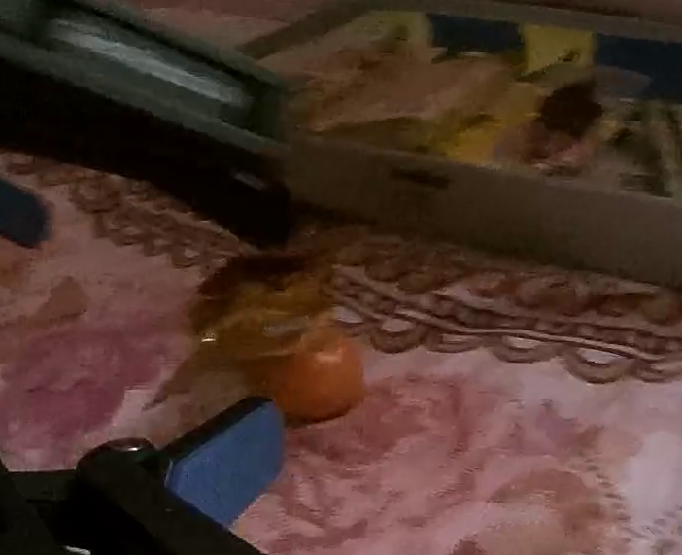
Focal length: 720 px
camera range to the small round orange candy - 23 cm
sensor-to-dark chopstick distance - no dark chopstick in view
